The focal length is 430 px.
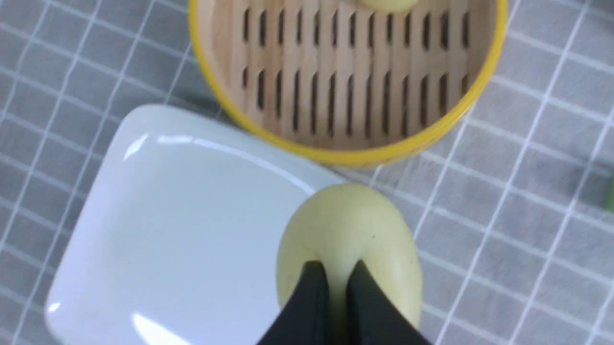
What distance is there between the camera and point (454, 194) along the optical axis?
0.348 m

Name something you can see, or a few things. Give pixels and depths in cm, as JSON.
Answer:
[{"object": "white square plate", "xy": [182, 215], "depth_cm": 37.7}]

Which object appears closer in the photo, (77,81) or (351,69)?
(351,69)

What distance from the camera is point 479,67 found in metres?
0.302

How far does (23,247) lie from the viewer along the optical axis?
406 mm

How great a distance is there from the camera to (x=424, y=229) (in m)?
0.351

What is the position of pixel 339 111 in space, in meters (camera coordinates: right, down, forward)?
(0.018, -0.054, 0.340)

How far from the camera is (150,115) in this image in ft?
1.217

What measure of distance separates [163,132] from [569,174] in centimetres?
32.9

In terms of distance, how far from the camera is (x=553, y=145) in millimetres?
339

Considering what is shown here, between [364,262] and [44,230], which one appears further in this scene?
[44,230]

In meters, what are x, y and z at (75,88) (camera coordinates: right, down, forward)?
(-0.221, -0.084, 0.400)

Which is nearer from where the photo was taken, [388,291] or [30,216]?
[388,291]

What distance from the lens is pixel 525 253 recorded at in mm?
338

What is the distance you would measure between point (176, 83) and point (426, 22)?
0.711ft

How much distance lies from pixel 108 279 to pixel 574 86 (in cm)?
41.9

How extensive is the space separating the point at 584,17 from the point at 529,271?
8.04 inches

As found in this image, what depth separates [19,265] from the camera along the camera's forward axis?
1.332 ft
